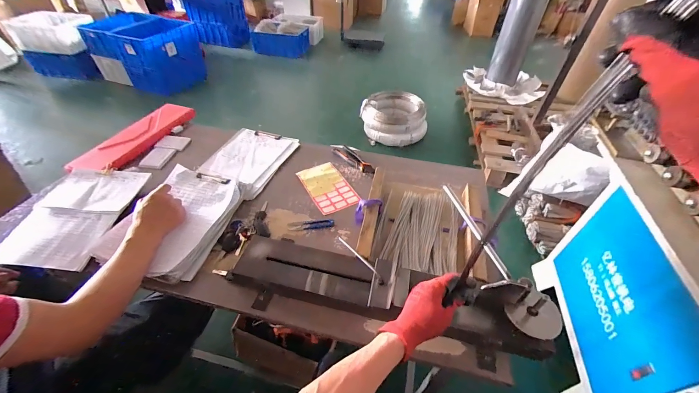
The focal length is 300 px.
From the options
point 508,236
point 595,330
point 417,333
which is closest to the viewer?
point 417,333

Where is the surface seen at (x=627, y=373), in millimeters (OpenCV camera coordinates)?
(758, 485, 807)

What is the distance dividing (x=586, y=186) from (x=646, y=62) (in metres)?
1.433

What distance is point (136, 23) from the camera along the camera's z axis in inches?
79.53

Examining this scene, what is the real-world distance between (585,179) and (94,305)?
1748 millimetres

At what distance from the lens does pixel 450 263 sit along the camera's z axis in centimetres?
63.9

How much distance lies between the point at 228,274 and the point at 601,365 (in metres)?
1.107

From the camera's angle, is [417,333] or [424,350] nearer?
[417,333]

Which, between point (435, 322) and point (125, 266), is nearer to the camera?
point (435, 322)

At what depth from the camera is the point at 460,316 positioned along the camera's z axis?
0.551 metres

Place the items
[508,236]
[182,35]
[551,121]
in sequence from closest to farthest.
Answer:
[508,236]
[551,121]
[182,35]

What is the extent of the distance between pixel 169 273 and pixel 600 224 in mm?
1306

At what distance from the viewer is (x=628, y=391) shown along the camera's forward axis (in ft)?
2.592

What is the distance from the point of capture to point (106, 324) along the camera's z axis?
576mm

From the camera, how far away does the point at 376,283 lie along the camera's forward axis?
56.3 cm

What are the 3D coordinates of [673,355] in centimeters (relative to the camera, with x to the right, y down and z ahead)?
(77.6, 38.1, 70.9)

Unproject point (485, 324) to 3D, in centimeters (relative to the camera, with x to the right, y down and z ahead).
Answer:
(24.4, 23.0, 52.8)

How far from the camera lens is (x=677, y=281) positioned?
73.1 centimetres

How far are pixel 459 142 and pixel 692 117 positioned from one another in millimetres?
2263

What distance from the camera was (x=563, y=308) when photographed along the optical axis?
1.127m

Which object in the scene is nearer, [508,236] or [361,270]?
[361,270]

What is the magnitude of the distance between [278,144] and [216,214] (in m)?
0.325

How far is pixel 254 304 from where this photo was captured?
1.977 ft
